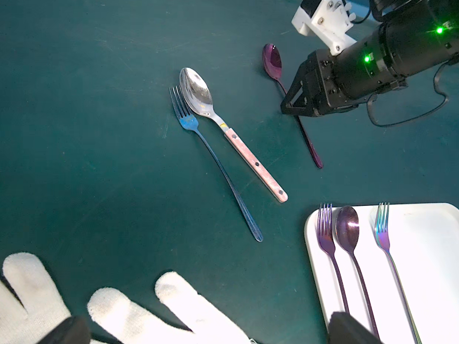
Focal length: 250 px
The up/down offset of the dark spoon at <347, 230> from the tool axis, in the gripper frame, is 11.5 cm down.
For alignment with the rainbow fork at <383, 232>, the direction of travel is right.
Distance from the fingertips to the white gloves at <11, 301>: 20.4 cm.
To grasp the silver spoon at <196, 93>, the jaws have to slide left.
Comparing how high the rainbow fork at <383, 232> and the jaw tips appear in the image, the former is higher.
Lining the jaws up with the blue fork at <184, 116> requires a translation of 3.1 cm left and 0.1 cm up.
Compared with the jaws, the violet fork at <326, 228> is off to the right.
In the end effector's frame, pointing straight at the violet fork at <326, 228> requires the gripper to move down.
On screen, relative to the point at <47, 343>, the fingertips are higher.
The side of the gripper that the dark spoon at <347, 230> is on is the right.
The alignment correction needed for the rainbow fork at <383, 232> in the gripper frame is 24.0 cm right and 13.6 cm down.
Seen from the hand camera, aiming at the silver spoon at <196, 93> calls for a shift up.
